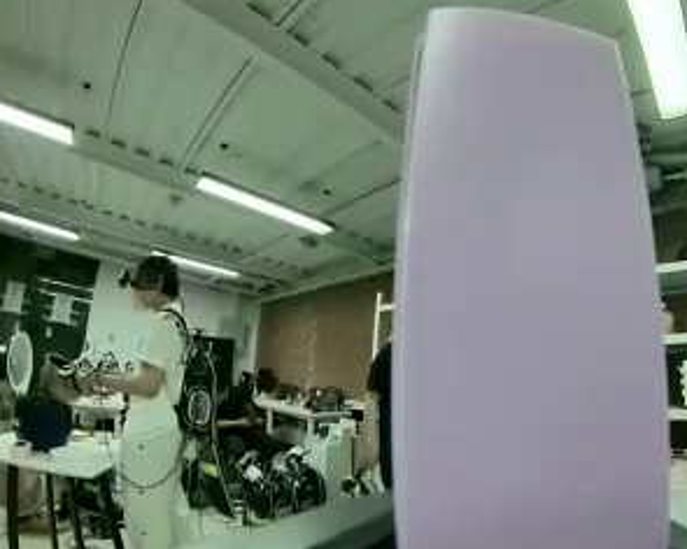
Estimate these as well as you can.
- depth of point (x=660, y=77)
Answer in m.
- About 1.060 meters.
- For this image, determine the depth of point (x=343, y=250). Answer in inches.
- About 191.3 inches.
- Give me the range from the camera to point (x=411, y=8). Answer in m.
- About 1.657 meters.
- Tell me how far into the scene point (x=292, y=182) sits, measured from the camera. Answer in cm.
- About 370.2 centimeters.
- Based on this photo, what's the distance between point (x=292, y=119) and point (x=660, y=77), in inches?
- About 97.0 inches.
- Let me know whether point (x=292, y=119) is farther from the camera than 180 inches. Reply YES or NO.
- NO.
